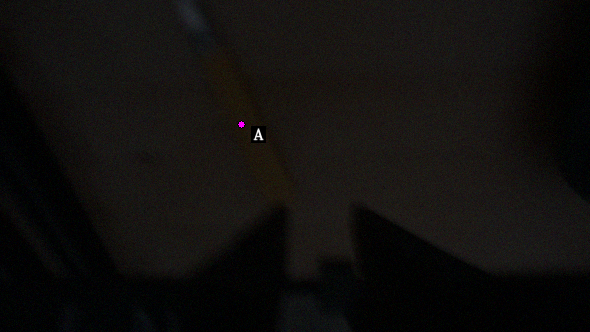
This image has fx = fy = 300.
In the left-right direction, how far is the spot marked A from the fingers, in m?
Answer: 0.040 to the left
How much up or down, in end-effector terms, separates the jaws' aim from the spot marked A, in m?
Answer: 0.023 up
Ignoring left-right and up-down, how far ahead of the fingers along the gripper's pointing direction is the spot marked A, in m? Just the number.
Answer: 0.060
